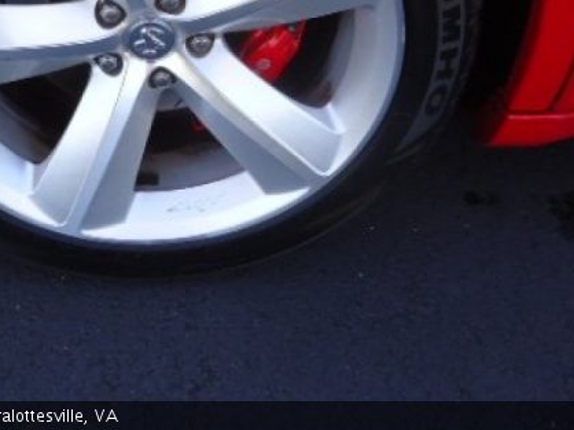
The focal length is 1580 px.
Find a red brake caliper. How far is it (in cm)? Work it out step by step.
Location: (269, 52)
Edge pixels: (194, 125), (305, 21)
Span in the image = √((305 − 194)² + (125 − 21)²) = 152 px
Actual span ≈ 17.1 cm
Distance = focal length × actual span ÷ span in the image = 1580 × 17.1 ÷ 152 = 177.8 cm
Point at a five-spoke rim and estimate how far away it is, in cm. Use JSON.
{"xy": [147, 44], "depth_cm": 166.2}
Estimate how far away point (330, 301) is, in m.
1.814
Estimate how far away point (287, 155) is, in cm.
170.9
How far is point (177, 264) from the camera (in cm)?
178.2
